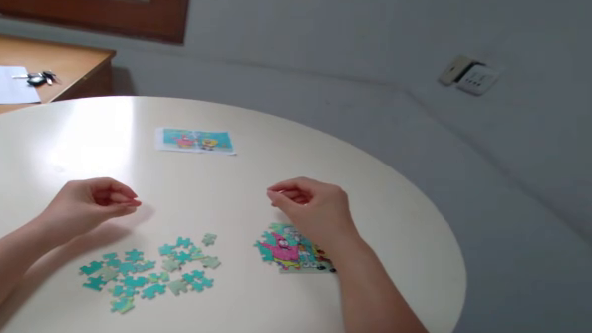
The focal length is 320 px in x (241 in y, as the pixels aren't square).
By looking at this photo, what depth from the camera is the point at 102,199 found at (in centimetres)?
31.0

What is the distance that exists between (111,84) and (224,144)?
33.49 inches

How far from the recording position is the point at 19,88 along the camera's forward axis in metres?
0.650

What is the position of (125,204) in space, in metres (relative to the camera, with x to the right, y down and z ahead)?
(-0.187, 0.051, 0.323)

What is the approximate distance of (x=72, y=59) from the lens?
3.084 feet

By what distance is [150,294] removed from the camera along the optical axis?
0.850ft

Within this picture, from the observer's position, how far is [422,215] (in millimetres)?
555

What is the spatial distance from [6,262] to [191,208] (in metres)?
0.232

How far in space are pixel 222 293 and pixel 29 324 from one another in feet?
0.591

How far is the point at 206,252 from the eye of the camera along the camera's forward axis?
33.9cm

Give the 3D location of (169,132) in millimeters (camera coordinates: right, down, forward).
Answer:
(-234, -90, 594)

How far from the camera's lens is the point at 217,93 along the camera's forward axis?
130.4 centimetres

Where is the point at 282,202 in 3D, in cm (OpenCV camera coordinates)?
(-1.4, 5.1, 36.0)

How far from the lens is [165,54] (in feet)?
4.034

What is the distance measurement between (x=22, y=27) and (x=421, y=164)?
4.934 feet

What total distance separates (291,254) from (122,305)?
0.211 m

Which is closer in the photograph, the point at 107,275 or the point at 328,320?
the point at 107,275

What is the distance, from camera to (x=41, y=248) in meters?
0.224

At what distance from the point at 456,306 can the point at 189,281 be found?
30.5cm
